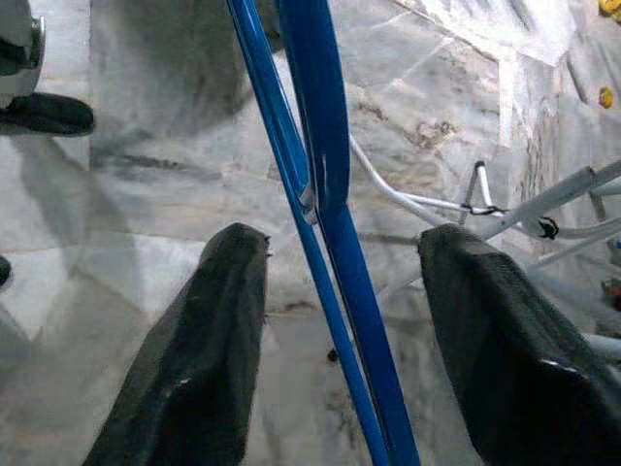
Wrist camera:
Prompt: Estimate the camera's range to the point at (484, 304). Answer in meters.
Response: 0.066 meters

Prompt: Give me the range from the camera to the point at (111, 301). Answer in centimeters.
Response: 75.2 centimeters

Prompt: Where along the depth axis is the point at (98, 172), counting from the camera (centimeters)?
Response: 74.5 centimeters

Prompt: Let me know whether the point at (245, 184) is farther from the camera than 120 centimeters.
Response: no

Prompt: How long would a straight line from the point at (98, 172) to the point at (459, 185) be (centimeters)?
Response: 97.0 centimeters

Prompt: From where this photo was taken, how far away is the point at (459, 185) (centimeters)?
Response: 119.7 centimeters

